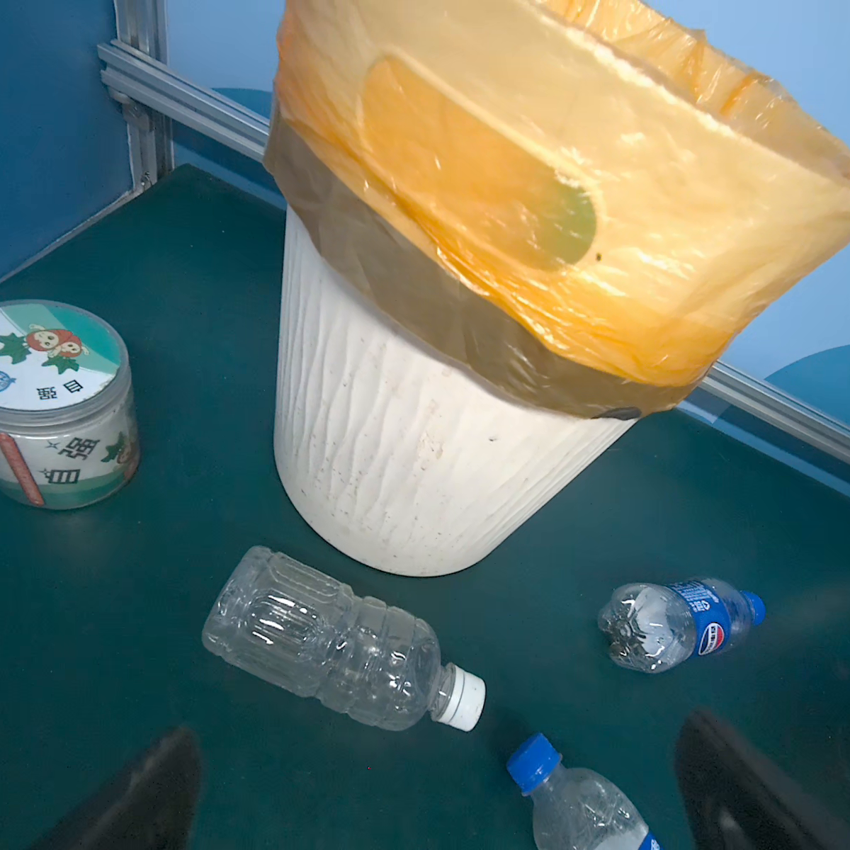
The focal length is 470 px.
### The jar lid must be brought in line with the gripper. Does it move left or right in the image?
Right.

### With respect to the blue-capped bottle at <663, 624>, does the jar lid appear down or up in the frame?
Up.

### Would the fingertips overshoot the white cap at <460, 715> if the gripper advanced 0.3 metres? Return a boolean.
True

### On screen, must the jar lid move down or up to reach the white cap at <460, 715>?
Down.

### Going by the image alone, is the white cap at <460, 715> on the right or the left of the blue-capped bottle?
Left.

